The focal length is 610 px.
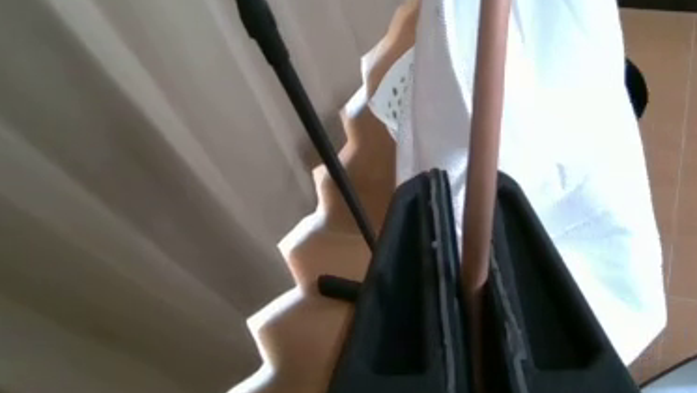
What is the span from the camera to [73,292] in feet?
2.831

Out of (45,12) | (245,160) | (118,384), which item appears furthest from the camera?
(245,160)

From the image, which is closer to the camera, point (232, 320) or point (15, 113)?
point (15, 113)

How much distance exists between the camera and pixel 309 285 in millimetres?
1423

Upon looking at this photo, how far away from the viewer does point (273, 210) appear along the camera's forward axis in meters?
1.384

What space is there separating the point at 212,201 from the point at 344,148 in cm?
61.6

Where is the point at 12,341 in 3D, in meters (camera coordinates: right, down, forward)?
(-0.405, 0.176, 0.774)

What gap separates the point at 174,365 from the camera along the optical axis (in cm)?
110.5

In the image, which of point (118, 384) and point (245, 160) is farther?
point (245, 160)

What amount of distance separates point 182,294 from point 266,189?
33.1 cm

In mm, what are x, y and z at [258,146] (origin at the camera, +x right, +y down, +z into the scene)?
(-174, -98, 1235)

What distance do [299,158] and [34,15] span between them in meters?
0.715

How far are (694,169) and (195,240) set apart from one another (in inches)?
42.63

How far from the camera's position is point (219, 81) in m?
1.082

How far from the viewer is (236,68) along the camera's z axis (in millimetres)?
1093

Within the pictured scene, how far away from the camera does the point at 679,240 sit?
124.4 cm

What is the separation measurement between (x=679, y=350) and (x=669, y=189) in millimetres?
376

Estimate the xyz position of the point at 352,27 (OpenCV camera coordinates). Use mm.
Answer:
(13, -424, 1554)

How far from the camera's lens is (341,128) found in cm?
159.1

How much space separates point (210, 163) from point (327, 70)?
43.5 cm

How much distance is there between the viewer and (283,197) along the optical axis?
4.517ft

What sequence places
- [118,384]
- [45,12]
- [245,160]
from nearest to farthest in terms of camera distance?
[45,12]
[118,384]
[245,160]

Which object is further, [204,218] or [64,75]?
[204,218]
